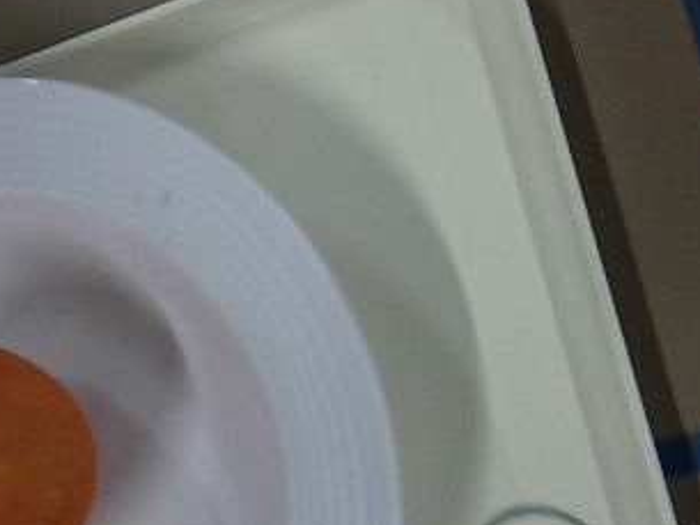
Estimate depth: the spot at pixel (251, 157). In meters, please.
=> ~0.292 meters.
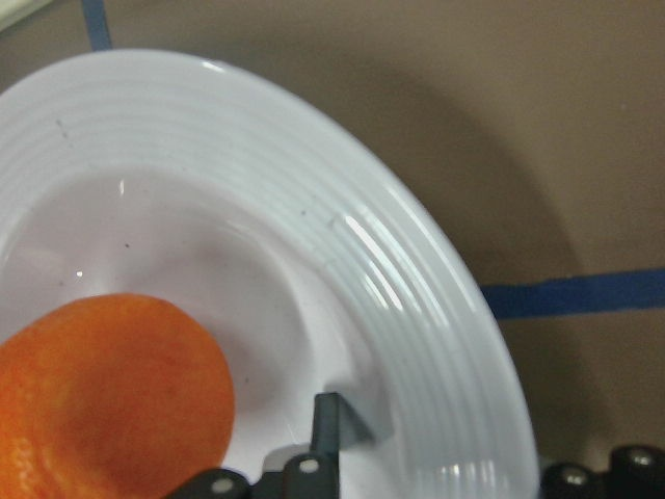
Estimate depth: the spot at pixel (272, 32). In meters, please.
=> ~0.140 meters.
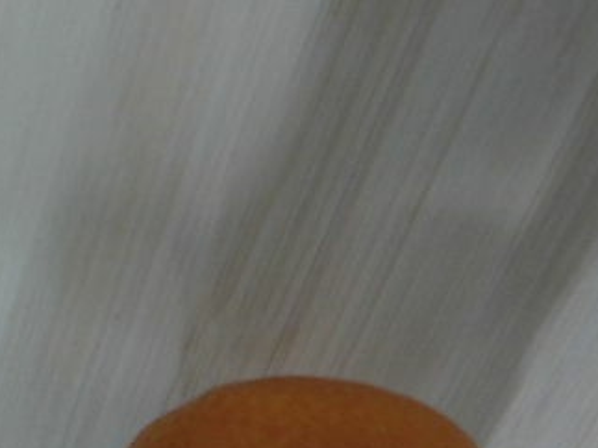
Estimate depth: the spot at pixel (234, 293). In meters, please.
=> ~0.192 meters.
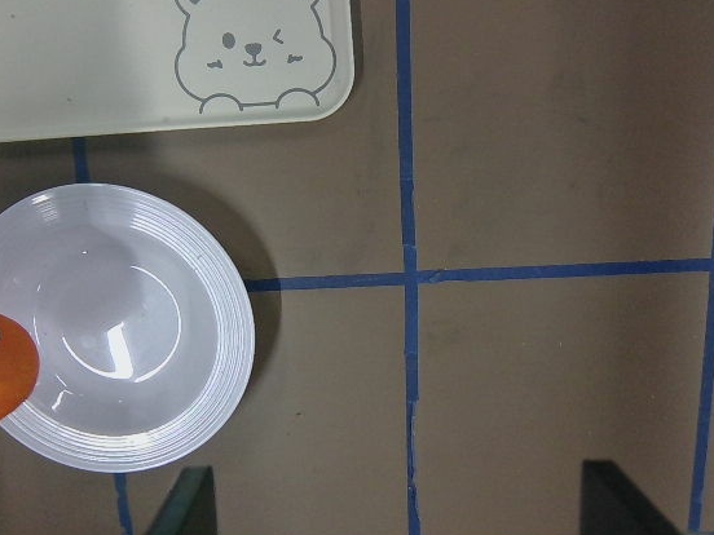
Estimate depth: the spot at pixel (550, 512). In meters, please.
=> ~0.512 meters.
